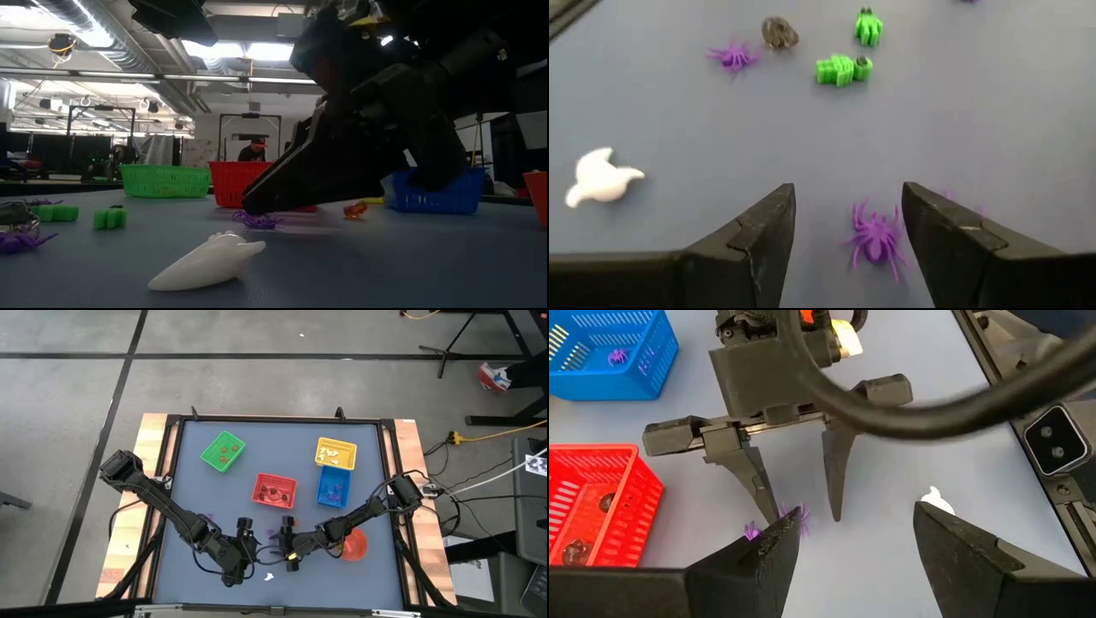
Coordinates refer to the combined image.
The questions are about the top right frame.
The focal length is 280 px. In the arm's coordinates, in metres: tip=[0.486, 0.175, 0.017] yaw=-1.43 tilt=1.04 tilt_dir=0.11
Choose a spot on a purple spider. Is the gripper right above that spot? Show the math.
Purple spider: at (875, 238)
Where the gripper would land: (841, 219)
Error right in the image ≈ 0.014 m
Error up in the image ≈ -0.008 m
Image right, in the arm's axes = (cos(yaw), sin(yaw)) = (cos(-1.43), sin(-1.43)) = (0.140, -0.990)
Image up, in the arm's axes = (-sin(yaw), cos(yaw)) = (0.990, 0.140)
Move = error right · image right + error up · image up = 0.014 · (0.140, -0.990) + (-0.008) · (0.990, 0.140) = (-0.006, -0.015) m
New position = tip + move = (0.486, 0.175) + (-0.006, -0.015) = (0.480, 0.160) m
Distance to move = √((-0.006)² + (-0.015)²) = 0.016 m
Lined up (within 0.02 m)? 0.016 < 0.02, so yes
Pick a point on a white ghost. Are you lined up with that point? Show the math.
White ghost: at (599, 176)
Where the gripper would land: (841, 219)
Error right in the image ≈ -0.103 m
Error up in the image ≈ 0.010 m
Image right, in the arm's axes = (cos(yaw), sin(yaw)) = (cos(-1.43), sin(-1.43)) = (0.140, -0.990)
Image up, in the arm's axes = (-sin(yaw), cos(yaw)) = (0.990, 0.140)
Move = error right · image right + error up · image up = -0.103 · (0.140, -0.990) + 0.010 · (0.990, 0.140) = (-0.005, 0.103) m
New position = tip + move = (0.486, 0.175) + (-0.005, 0.103) = (0.481, 0.278) m
Distance to move = √((-0.005)² + 0.103²) = 0.103 m
Lined up (within 0.02 m)? 0.103 ≥ 0.02, so no
